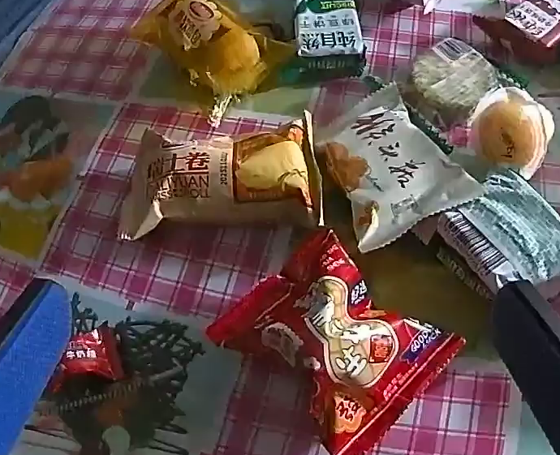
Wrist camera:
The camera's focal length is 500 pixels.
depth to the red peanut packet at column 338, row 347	0.18 m
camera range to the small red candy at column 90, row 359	0.21 m
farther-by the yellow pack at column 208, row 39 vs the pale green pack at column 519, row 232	0.06 m
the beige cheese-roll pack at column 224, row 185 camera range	0.23 m
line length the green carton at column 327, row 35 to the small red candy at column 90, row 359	0.22 m
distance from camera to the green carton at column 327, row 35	0.28 m
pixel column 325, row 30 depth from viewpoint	0.29 m
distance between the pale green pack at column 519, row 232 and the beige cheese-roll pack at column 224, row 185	0.14 m
